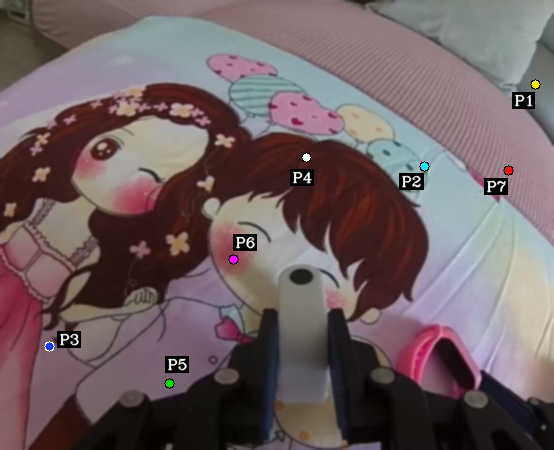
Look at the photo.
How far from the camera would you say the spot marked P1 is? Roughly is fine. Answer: 52 cm
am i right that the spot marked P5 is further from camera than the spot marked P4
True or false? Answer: false
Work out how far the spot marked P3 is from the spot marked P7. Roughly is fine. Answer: 47 cm
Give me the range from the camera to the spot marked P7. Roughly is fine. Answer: 31 cm
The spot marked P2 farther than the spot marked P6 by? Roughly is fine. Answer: 8 cm
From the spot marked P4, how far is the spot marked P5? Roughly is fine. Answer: 16 cm
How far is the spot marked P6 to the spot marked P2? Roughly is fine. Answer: 19 cm
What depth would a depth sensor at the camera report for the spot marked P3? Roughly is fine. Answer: 11 cm
